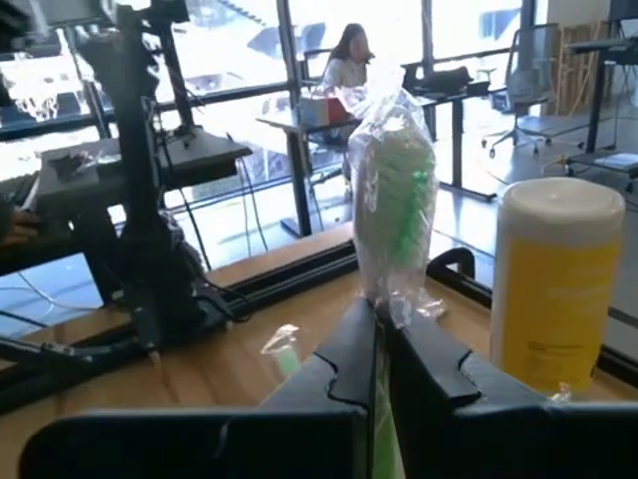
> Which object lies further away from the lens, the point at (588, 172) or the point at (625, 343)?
The point at (588, 172)
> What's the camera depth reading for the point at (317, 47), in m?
About 3.58 m
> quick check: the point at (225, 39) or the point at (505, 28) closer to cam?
The point at (225, 39)
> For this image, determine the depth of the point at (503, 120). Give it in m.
About 4.26 m
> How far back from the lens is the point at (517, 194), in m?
About 0.39 m
